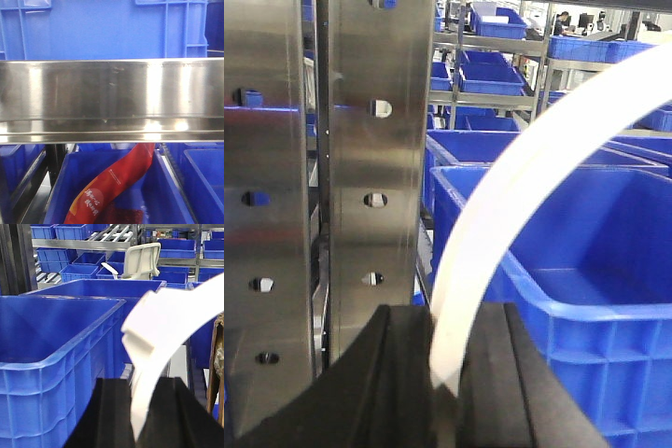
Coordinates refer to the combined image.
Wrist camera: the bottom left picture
* **distance camera to the white curved pipe at (198, 305) (cm):** 9.8
* **the stepped joint at (138, 328) / the white curved pipe at (198, 305) distance (cm):** 2.3
* **the spot at (104, 361) depth value (cm):** 54.5
* **lens-to-stepped joint at (138, 328) distance (cm):** 10.6
* **the spot at (211, 310) / the spot at (2, 338) distance (cm):** 67.7
* **the spot at (212, 408) depth from viewpoint (cm):** 44.5
* **est. distance the spot at (18, 276) to the spot at (97, 287) (cm):** 25.9
* **the spot at (97, 287) distance from viewpoint (cm):** 103.8
